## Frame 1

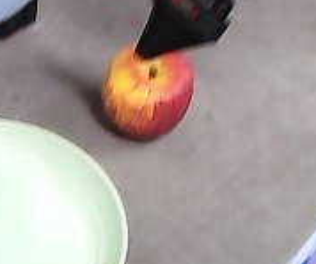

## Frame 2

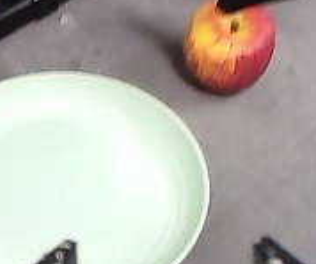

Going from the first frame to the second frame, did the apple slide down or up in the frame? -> up
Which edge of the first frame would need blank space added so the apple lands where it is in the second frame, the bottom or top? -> bottom
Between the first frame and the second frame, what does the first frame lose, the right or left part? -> left
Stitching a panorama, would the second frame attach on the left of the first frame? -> yes
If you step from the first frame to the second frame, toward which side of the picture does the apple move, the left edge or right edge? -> right edge
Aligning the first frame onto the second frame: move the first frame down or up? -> up
